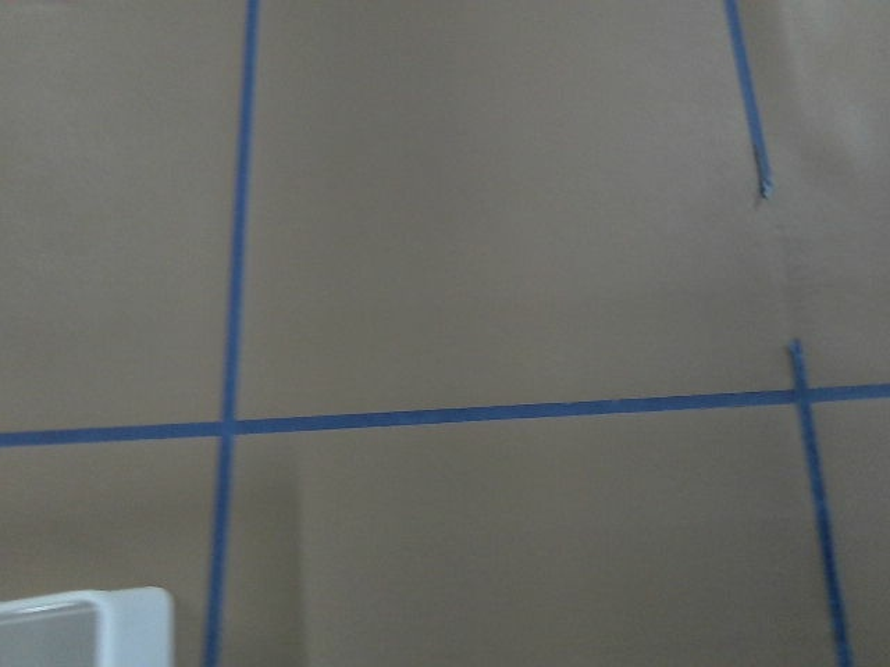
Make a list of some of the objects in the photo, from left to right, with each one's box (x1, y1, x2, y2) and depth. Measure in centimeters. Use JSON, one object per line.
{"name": "blue tape strip", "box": [0, 422, 221, 449], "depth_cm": 42.1}
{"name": "blue tape strip", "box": [203, 0, 260, 667], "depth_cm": 39.4}
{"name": "blue tape strip", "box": [238, 390, 794, 435], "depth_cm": 44.3}
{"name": "blue tape strip", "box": [725, 0, 773, 199], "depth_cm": 51.8}
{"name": "blue tape strip", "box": [809, 384, 890, 403], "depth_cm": 44.6}

